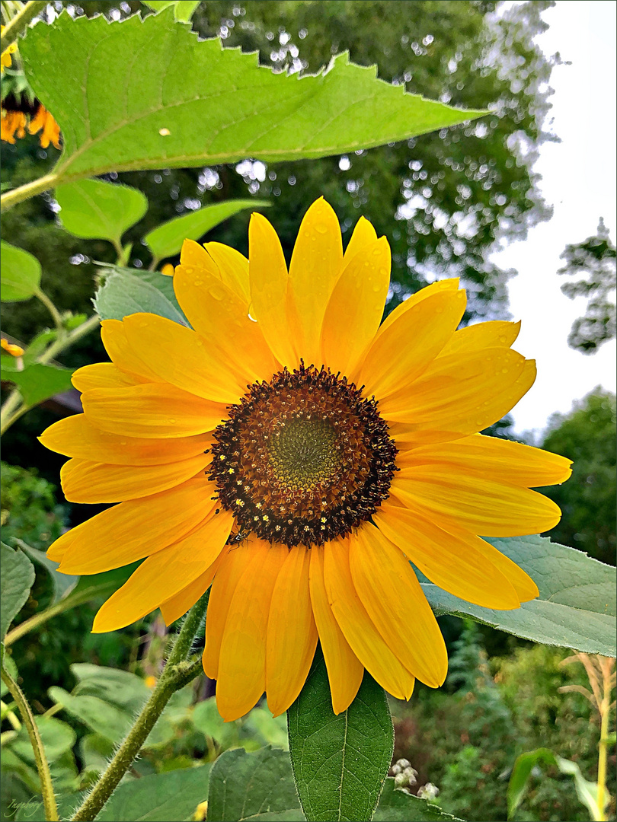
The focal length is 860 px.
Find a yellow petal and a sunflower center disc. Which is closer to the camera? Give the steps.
Yellow petal: at (247, 632), depth ≈ 25.8 cm
Sunflower center disc: at (302, 459), depth ≈ 29.4 cm
Comparison: 25.8 < 29.4
Closer to the camera: yellow petal
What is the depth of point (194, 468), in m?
0.28
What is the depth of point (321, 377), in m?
0.28
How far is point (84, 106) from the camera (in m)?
0.33
